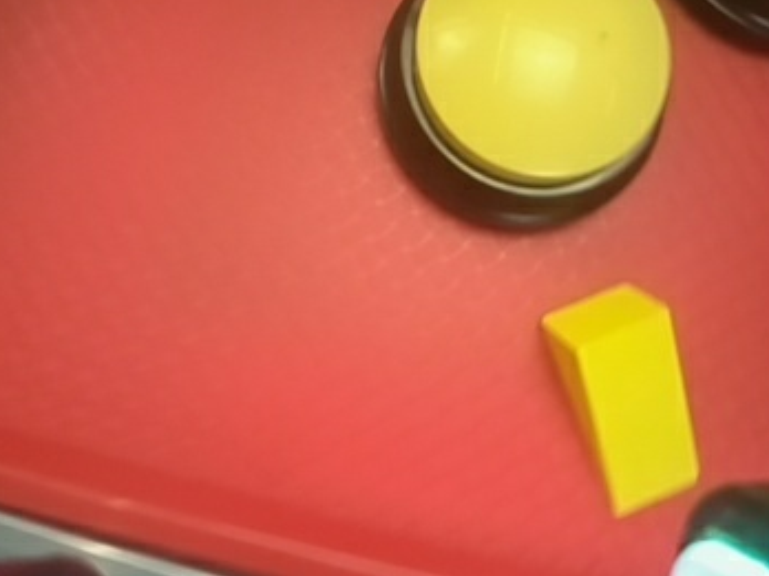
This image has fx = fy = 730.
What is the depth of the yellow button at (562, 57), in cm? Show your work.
Actual size ≈ 6.9 cm
Edges: (416, 57), (668, 57)
Apparent size = 668 − 416 = 252 px
Depth = focal length × actual size / apparent size = 730 × 6.9 / 252 = 20.0 cm
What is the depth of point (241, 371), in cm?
21.7
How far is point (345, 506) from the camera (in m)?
0.22
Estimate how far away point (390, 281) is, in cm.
22.2
